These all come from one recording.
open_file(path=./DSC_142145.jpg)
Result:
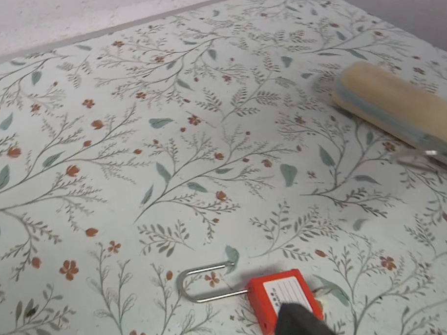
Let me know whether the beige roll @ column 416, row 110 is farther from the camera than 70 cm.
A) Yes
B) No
B
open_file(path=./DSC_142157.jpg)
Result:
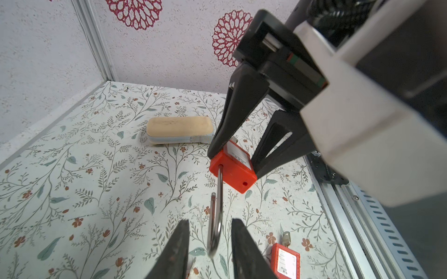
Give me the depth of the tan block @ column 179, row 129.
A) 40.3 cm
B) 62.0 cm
A
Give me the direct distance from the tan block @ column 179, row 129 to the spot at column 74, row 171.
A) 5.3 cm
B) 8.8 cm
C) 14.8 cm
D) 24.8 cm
D
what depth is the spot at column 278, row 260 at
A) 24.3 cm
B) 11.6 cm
A
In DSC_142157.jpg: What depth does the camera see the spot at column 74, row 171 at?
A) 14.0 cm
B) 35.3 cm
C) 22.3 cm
B
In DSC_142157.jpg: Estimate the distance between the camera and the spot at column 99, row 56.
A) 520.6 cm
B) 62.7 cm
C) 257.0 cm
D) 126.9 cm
B
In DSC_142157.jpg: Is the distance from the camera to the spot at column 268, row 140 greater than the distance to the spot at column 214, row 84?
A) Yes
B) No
B
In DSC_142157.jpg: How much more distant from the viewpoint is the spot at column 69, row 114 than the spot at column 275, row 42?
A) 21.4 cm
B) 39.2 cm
B
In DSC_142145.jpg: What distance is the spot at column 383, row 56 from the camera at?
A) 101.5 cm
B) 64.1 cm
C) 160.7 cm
B
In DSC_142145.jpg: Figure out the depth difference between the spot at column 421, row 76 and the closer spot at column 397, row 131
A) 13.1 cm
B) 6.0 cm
A
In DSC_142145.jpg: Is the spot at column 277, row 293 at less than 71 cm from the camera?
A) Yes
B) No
A
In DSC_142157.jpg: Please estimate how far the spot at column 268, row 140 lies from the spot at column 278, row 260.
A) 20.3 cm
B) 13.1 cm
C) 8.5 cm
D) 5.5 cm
A
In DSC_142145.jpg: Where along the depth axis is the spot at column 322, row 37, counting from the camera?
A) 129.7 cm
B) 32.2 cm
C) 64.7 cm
C
